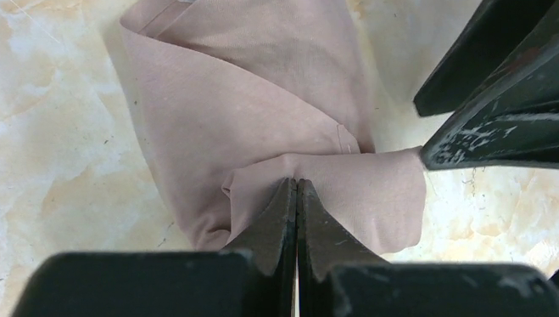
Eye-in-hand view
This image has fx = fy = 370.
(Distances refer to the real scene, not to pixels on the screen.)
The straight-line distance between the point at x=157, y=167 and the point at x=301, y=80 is 7.1 centimetres.
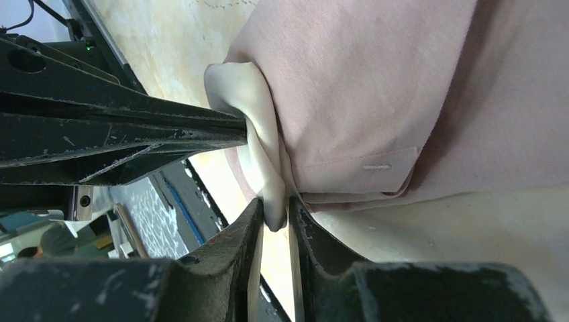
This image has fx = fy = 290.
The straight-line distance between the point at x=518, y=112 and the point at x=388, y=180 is 3.7 centimetres.
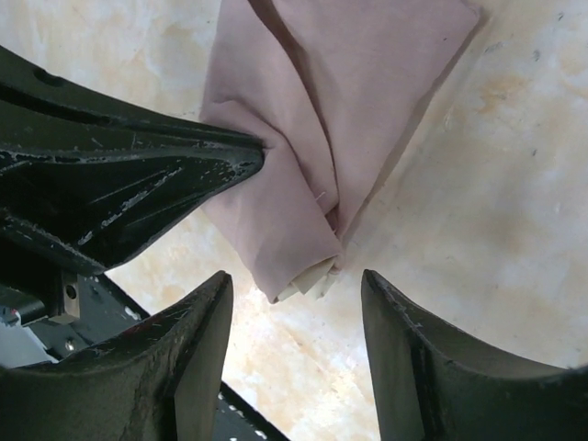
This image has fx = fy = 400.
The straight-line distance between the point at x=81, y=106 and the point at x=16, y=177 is 3.0 centimetres.
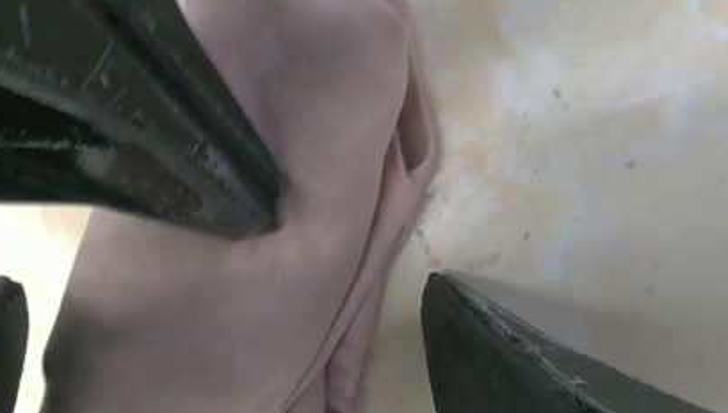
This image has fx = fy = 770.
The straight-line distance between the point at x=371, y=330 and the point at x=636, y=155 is 5.9 centimetres.
